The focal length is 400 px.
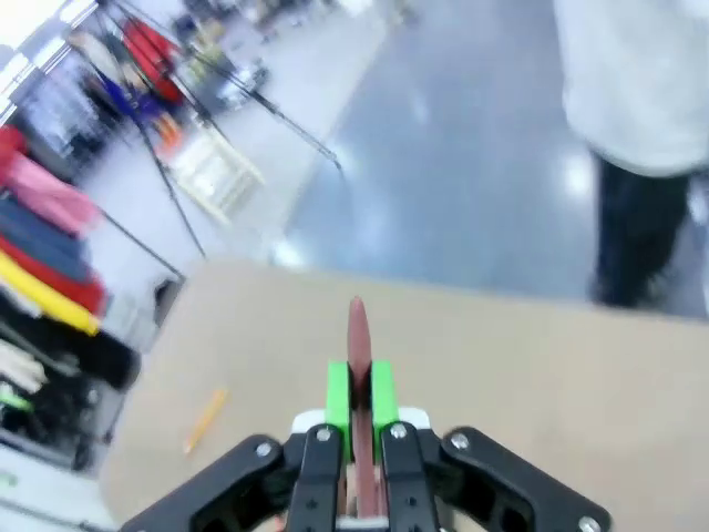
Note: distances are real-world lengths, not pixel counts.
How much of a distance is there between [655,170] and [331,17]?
4.463 meters

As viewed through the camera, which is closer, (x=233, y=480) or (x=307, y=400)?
(x=233, y=480)

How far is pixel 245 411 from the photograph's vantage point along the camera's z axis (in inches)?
23.28

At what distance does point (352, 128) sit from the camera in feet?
8.237

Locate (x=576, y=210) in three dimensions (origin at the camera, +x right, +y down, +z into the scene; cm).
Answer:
(92.5, -27.3, 149.5)

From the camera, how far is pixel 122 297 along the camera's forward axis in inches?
111.90

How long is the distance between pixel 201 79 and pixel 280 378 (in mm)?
4191

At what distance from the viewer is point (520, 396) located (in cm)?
41.9

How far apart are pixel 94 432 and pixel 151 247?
151.7 centimetres

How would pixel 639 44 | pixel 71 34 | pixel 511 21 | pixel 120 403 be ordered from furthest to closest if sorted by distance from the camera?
1. pixel 71 34
2. pixel 511 21
3. pixel 120 403
4. pixel 639 44

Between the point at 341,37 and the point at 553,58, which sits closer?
the point at 553,58

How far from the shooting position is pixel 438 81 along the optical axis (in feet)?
7.742

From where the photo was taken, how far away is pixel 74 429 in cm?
223.7

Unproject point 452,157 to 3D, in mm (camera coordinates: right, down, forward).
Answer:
(500, -602, 1968)

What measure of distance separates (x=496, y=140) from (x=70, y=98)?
17.177ft

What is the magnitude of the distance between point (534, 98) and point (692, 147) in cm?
169.4

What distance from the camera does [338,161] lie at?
239.2 centimetres

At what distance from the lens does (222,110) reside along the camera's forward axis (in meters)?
3.821

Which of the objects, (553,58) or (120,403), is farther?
(120,403)

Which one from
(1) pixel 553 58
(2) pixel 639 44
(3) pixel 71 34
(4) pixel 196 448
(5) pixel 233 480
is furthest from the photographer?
(3) pixel 71 34

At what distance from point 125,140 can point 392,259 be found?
5552 millimetres

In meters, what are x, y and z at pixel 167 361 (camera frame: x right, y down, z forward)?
(-0.376, 0.174, 0.741)

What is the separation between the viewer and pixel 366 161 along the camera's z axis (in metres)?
2.273
